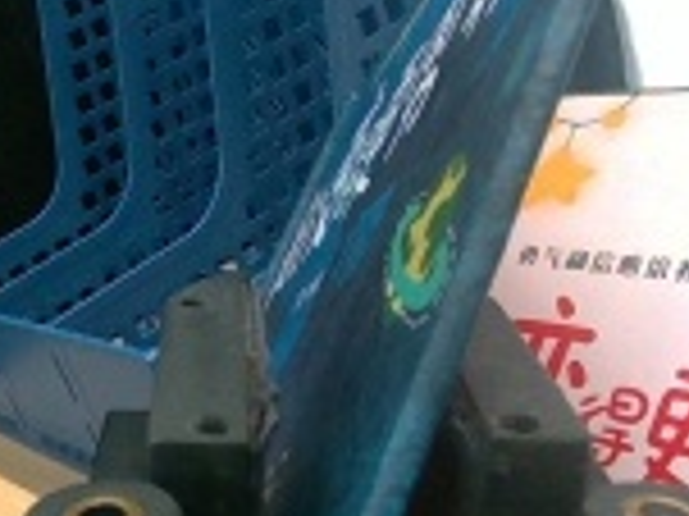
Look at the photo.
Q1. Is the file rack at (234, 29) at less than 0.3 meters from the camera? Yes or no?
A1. No.

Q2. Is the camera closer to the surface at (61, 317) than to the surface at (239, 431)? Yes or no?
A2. No.

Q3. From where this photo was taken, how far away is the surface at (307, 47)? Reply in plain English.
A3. Depth: 0.508 meters.

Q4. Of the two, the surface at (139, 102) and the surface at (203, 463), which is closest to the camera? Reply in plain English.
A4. Pretty sure it's the surface at (203, 463).

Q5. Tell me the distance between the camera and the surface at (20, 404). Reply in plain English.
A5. It's 0.496 meters away.

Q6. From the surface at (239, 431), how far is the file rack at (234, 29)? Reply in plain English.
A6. The distance is about 0.423 meters.

